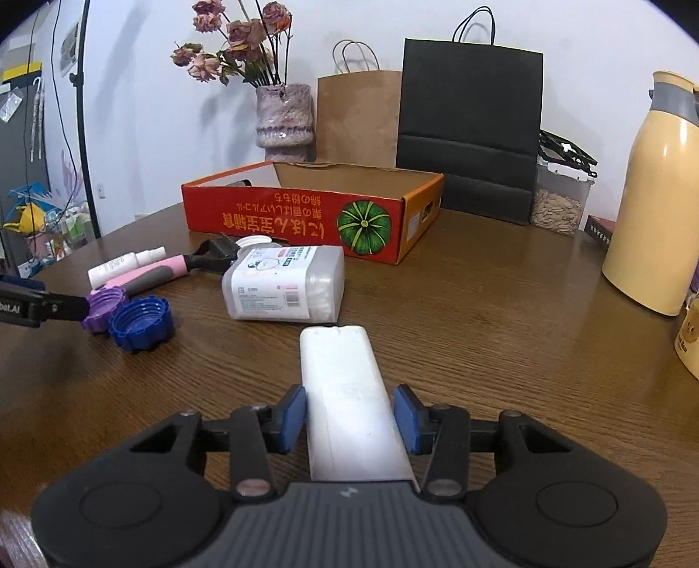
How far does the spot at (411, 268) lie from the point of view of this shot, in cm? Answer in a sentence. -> The spot at (411, 268) appears at a camera distance of 32.7 centimeters.
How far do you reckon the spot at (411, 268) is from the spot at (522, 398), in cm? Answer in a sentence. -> Measured in 3D, the distance from the spot at (411, 268) to the spot at (522, 398) is 18.4 centimeters.
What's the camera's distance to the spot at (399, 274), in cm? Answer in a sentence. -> The distance from the camera to the spot at (399, 274) is 31.6 centimeters.
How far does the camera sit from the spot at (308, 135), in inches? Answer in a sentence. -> Looking through the camera, the spot at (308, 135) is about 25.0 inches away.
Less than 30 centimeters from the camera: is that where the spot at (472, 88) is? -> No.
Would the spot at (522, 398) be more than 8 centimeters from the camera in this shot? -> Yes.
